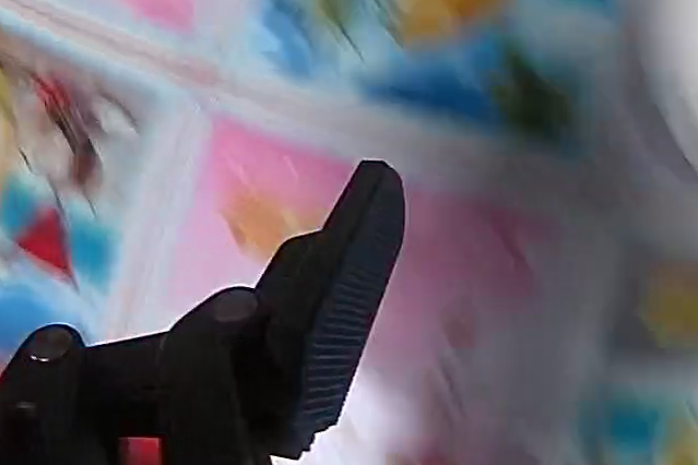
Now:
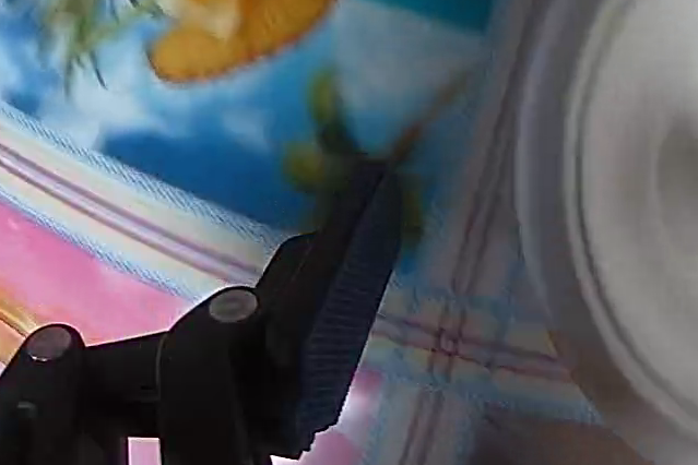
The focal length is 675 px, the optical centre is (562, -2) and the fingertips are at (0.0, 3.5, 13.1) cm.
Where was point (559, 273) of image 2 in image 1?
[677, 159]
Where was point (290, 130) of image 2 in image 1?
[494, 76]
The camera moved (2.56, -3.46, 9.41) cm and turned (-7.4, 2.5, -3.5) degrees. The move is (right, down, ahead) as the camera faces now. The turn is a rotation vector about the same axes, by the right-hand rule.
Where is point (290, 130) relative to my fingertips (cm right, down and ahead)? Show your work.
Match in image 1: (494, 76)
Lens distortion: too large to triangulate
Estimated depth: about 13.8 cm
Right of the camera: about -6.0 cm
Down from the camera: about 2.9 cm
Offset = (right, down, depth) - fingertips = (-6.0, 2.9, 13.8) - (0.0, 3.5, 13.1) = (-6.0, -0.6, 0.7) cm
Would closing now pinch that exact spot? no
